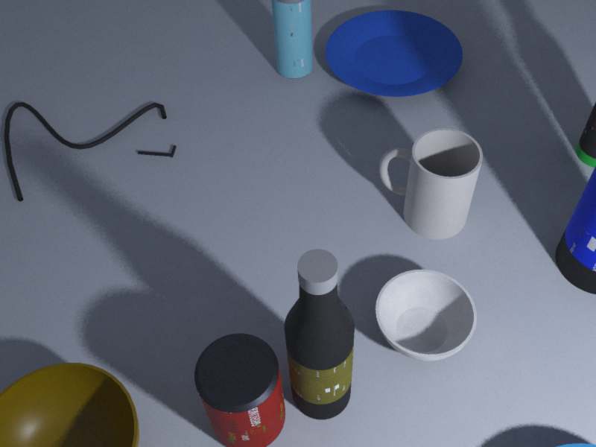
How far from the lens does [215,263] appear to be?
76.6 centimetres

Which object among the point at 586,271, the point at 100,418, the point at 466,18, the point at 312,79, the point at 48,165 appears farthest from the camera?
the point at 466,18

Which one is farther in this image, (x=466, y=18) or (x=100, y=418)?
(x=466, y=18)

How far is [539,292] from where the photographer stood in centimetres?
72.5

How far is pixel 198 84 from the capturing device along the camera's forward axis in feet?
3.150

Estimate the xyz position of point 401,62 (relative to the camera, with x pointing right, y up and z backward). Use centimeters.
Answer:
(15.4, 23.9, -96.6)

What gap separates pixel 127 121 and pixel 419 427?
563 millimetres

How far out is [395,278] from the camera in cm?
69.4

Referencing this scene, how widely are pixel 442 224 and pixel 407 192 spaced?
0.055 meters

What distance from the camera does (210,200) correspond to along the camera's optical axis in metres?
0.825

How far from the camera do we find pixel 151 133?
902mm

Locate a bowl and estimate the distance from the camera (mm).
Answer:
[425, 314], 709 mm

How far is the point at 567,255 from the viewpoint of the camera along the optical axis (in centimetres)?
71.7

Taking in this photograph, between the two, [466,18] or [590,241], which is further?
[466,18]

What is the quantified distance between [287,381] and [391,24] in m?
0.600

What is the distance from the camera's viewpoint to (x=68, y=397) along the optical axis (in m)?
0.648

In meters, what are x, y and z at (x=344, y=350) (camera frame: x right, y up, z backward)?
(0.039, -0.106, -0.544)

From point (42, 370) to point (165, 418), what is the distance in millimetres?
128
